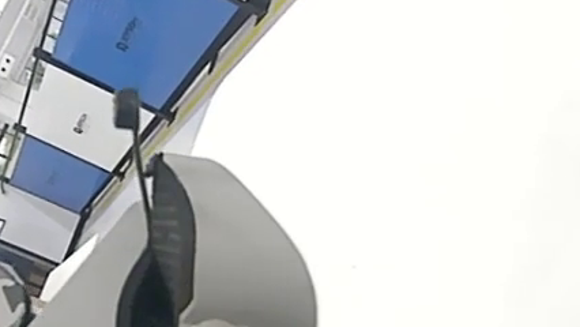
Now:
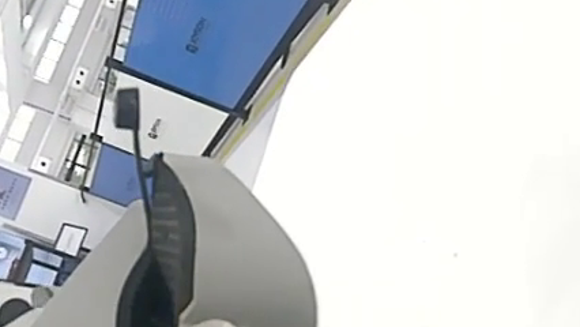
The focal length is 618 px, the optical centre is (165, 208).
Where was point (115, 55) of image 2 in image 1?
[44, 45]
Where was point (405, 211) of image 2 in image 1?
[332, 223]
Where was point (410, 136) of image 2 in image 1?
[339, 154]
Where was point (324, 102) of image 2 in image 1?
[257, 114]
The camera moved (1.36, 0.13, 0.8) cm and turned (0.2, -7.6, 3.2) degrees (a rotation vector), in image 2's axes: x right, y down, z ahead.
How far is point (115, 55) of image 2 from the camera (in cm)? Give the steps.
In image 1: (44, 45)
Lens distortion: small
Corrected for the turn = (44, 45) rotated by (-0.2, 7.6, -3.2) degrees = (119, 55)
Parallax in x = 119 - 115 = 4 px, too small to triangulate
Depth by eye ~ 413.7 cm
